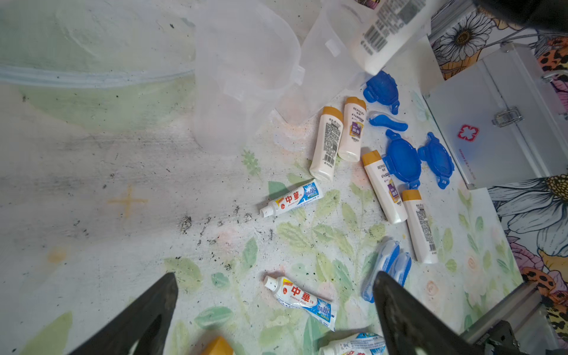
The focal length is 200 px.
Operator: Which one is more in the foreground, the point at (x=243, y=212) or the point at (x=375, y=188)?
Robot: The point at (x=243, y=212)
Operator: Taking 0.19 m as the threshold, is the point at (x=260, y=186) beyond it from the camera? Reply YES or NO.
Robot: YES
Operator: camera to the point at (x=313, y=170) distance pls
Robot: About 0.287 m
